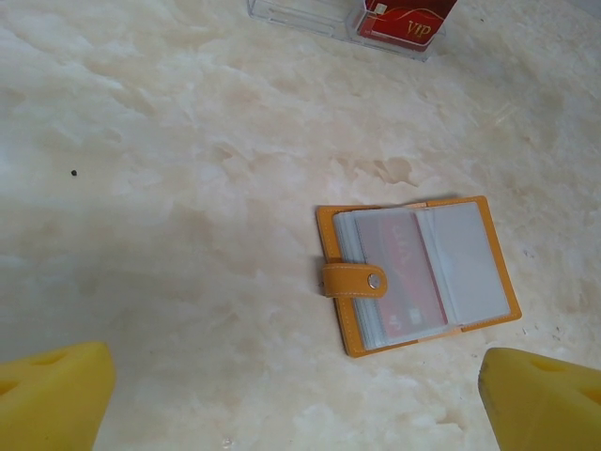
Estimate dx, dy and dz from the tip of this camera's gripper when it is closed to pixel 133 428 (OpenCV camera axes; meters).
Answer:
(-0.078, 0.062, 0.083)

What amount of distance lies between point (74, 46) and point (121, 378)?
7.98 inches

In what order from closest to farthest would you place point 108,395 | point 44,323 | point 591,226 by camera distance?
point 108,395 → point 44,323 → point 591,226

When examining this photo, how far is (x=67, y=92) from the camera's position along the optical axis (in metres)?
0.219

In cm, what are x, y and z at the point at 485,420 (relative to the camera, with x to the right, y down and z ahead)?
(13.8, 13.8, 26.3)

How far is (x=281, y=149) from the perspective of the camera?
271 mm

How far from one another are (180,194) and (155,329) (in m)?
0.081

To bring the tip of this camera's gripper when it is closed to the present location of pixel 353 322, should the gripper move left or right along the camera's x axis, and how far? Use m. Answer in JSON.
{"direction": "right", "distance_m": 0.038}

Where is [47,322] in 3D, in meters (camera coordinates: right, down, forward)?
(-0.119, 0.045, 0.177)

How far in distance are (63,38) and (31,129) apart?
69 mm

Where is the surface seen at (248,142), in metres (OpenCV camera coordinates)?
(-0.032, -0.061, 0.261)

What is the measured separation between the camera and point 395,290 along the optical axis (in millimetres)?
252

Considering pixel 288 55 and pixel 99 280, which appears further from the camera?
pixel 288 55

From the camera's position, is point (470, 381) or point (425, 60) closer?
point (470, 381)

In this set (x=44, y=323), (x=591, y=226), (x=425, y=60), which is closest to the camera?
(x=44, y=323)

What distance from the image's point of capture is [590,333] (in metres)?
0.346

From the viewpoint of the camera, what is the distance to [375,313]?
0.242 metres

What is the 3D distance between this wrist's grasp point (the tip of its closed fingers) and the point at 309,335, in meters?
0.140

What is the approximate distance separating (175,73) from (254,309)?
0.557 feet

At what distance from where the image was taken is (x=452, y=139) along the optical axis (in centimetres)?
36.2

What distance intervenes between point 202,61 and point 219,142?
6.7cm

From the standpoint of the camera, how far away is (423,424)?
0.792 feet

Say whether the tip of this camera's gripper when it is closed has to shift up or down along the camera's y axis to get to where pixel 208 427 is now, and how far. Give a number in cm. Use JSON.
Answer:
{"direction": "down", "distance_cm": 6.9}

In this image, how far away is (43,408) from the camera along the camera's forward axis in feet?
0.228

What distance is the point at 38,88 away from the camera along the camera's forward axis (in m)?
0.212

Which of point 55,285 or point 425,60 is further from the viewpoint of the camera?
point 425,60

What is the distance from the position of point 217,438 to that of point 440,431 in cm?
15.1
